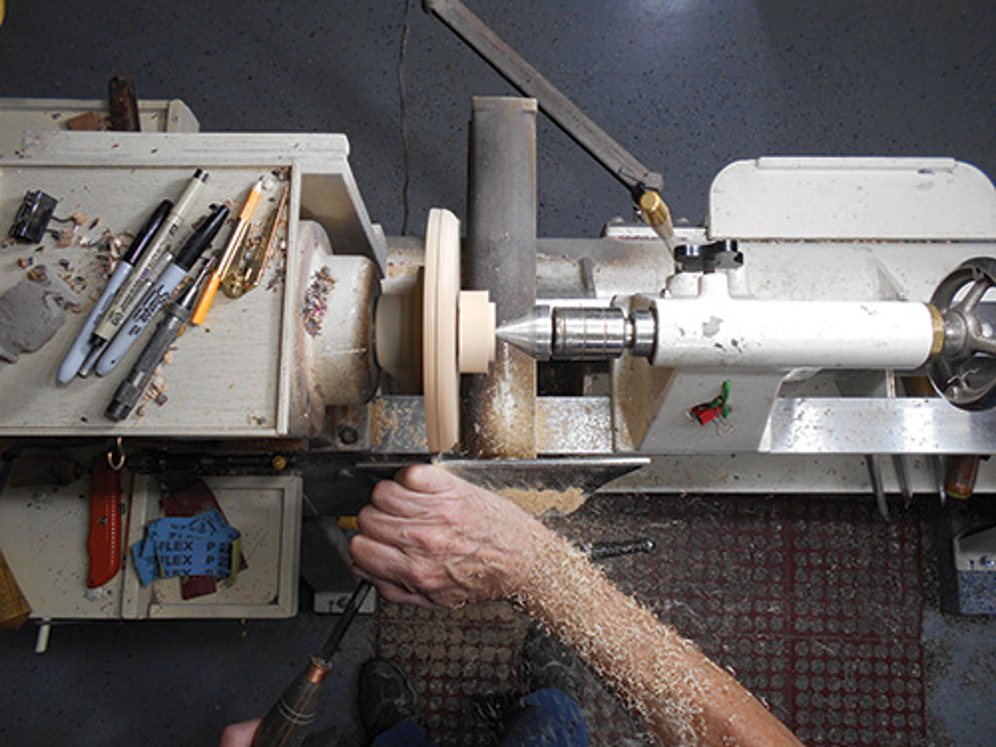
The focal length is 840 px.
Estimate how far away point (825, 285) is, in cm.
101.3
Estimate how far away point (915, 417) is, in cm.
91.4
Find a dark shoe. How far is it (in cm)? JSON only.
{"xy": [385, 698], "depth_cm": 135.2}
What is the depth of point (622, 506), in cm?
141.8
